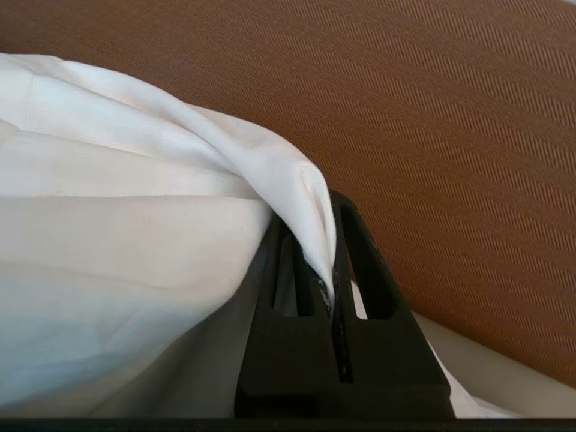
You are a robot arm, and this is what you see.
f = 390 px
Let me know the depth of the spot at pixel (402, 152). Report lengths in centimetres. 31.7 cm
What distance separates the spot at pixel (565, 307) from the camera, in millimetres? 340 mm
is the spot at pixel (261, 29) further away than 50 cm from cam No
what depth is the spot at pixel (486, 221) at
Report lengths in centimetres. 32.2 cm
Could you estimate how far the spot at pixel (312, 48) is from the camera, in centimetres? 30.3 cm
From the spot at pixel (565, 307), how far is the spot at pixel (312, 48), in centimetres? 31.5 cm
